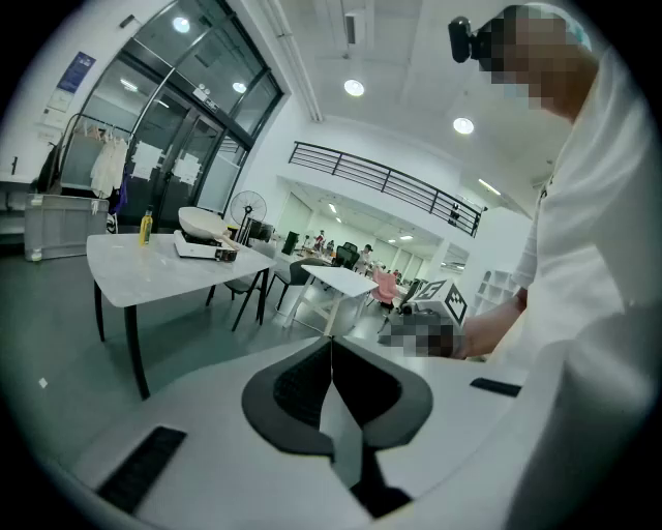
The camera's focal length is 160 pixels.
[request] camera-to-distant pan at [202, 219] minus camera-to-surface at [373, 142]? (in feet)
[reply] Around -10.1 ft
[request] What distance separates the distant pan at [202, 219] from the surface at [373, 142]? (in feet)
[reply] Around 16.6 ft
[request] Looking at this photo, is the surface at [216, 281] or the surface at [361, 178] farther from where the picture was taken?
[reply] The surface at [361, 178]
